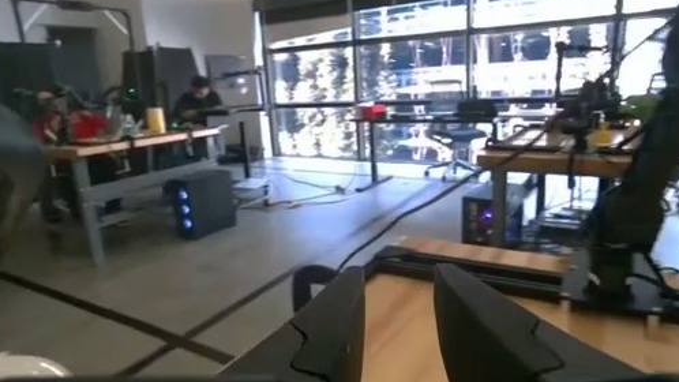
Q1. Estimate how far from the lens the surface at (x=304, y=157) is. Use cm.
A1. 589.9

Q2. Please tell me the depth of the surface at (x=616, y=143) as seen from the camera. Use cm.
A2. 181.4

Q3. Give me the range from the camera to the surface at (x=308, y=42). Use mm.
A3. 5589

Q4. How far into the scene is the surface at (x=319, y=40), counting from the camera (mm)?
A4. 5512

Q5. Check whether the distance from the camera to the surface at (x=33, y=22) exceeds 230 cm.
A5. yes

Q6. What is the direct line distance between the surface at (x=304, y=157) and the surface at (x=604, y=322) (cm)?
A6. 542.6

